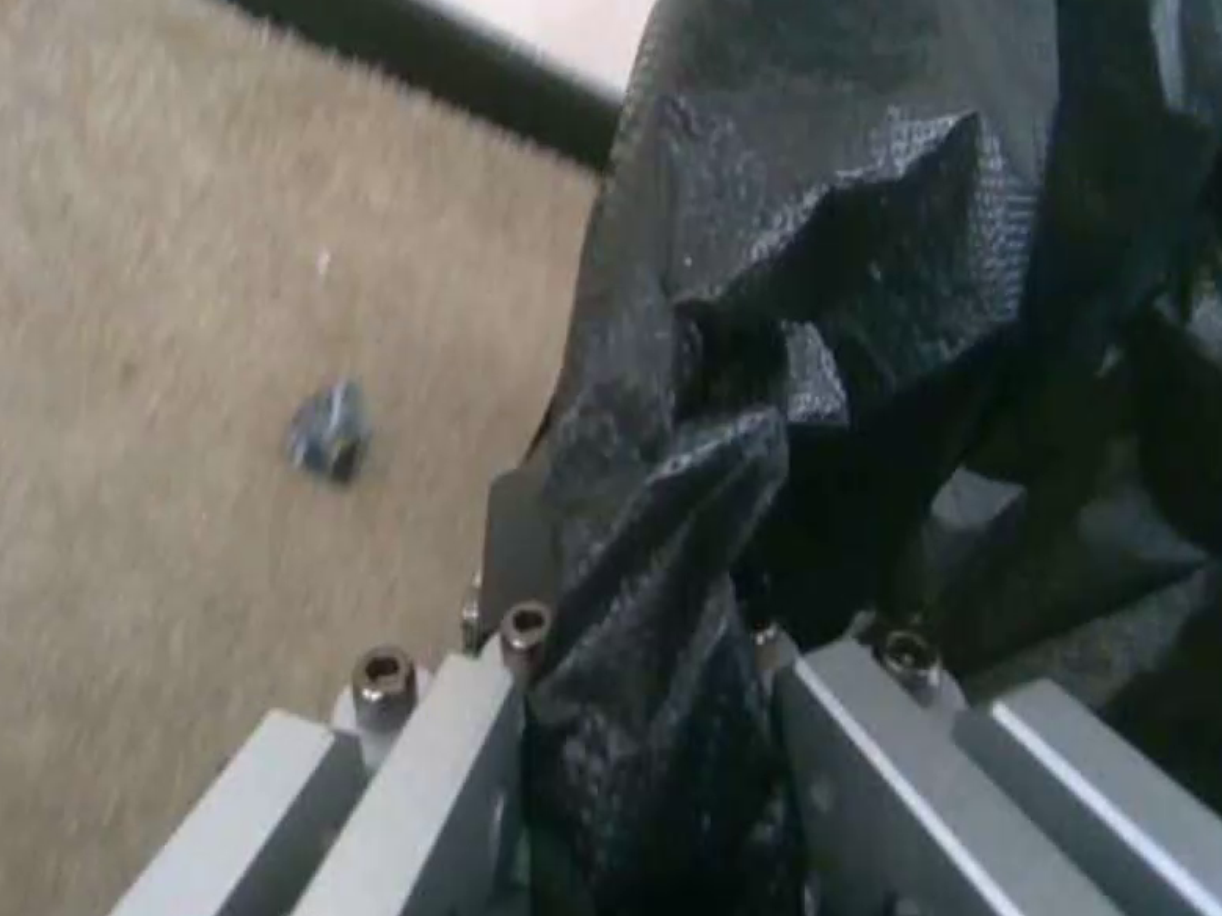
**Question:** What does the small plastic scrap near column 330, row 430 measure across (cm)? Round it. Reply in plain English.
**Answer:** The small plastic scrap near column 330, row 430 is approximately 4 cm in width.

**Question:** Give me the range from the camera to the small plastic scrap near column 330, row 430. I need it in cm. Round it. Reply in plain English.
**Answer:** The small plastic scrap near column 330, row 430 lies at roughly 40 cm from the camera.

